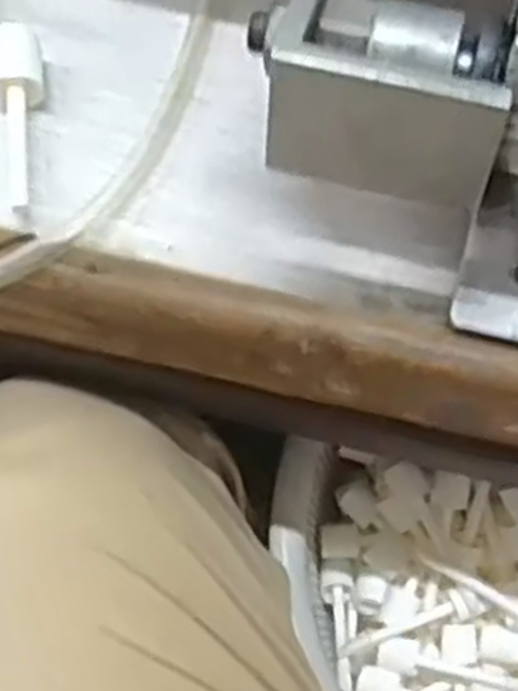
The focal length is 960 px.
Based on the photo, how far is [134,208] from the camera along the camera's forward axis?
1.139 feet

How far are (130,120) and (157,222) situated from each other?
0.128 ft

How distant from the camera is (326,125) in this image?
26.5 centimetres

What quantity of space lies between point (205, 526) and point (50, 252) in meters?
0.127

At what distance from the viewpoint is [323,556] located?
0.516 metres

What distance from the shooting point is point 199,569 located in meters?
0.371

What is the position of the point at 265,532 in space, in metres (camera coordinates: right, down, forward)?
(0.003, 0.093, 0.471)

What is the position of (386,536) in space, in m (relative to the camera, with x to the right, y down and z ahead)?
(0.068, 0.102, 0.504)

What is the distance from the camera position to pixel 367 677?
46.8cm

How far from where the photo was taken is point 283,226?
1.131ft

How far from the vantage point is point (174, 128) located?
0.357m

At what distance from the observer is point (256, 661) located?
0.369 m

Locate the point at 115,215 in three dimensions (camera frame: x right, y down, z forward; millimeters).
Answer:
(-49, -43, 344)

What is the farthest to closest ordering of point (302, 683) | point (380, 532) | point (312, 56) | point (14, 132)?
point (380, 532) > point (302, 683) > point (14, 132) > point (312, 56)

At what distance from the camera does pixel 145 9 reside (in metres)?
0.374

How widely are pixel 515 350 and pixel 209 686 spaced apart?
6.60 inches

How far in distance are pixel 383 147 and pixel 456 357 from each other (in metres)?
0.079

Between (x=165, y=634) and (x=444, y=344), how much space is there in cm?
15.1

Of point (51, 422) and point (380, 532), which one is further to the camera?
point (380, 532)

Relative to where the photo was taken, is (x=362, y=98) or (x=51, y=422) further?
(x=51, y=422)

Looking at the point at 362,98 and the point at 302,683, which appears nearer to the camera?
the point at 362,98

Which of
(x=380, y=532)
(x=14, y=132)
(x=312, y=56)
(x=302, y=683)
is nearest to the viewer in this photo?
(x=312, y=56)

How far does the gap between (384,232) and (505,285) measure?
0.050 meters
